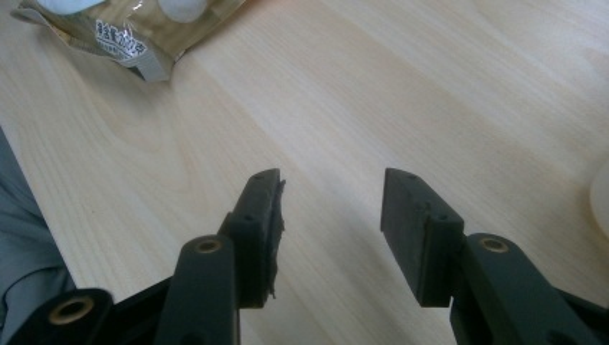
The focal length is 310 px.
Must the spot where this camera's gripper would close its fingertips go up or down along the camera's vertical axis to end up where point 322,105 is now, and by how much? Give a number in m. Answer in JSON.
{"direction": "up", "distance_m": 0.042}

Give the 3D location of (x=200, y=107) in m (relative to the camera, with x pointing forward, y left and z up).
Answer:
(0.173, 0.058, 0.036)

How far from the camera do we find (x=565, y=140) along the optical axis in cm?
14.2

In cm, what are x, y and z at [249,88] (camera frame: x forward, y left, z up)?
(17.5, 3.1, 4.7)

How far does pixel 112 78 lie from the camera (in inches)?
7.49

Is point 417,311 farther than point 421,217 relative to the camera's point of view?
Yes

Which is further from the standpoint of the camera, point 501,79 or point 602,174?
point 501,79

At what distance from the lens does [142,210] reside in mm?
149

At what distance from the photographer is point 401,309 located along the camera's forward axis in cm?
12.0

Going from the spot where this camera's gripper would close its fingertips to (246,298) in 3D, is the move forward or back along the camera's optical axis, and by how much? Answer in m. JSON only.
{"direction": "back", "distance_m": 0.037}

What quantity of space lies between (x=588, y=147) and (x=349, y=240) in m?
0.116

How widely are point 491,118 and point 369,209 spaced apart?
0.251ft

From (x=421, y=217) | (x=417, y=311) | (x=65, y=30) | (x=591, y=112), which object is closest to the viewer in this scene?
(x=421, y=217)

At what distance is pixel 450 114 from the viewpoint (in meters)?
0.155

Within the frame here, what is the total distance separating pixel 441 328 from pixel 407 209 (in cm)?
6.4

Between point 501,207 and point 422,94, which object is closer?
point 501,207

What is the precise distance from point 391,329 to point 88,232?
142 millimetres

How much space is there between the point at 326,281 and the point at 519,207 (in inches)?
3.43

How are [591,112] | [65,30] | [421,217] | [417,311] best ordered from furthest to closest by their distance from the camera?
[65,30]
[591,112]
[417,311]
[421,217]

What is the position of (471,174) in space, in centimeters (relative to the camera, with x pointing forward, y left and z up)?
(14.0, -7.5, -0.1)

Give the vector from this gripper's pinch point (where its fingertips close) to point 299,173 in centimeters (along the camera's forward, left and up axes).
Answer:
(3.7, 1.1, 0.6)

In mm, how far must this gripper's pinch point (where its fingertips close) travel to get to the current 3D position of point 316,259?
36

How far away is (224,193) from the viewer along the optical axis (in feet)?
0.488

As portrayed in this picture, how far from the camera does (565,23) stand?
0.172m

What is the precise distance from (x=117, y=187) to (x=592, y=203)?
0.216 meters

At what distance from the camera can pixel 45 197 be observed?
0.158 m

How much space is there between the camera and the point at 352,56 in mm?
177
